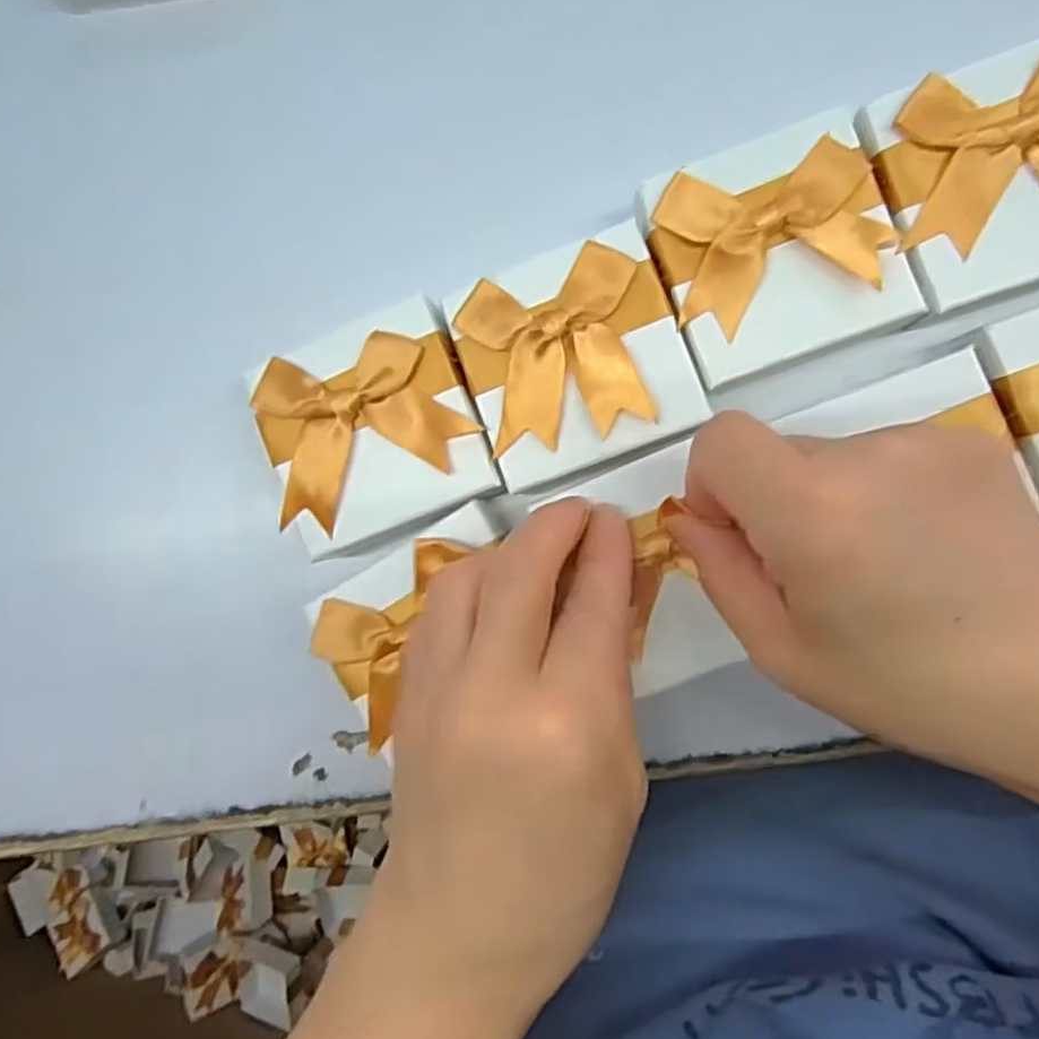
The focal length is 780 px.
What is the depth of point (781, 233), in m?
0.237
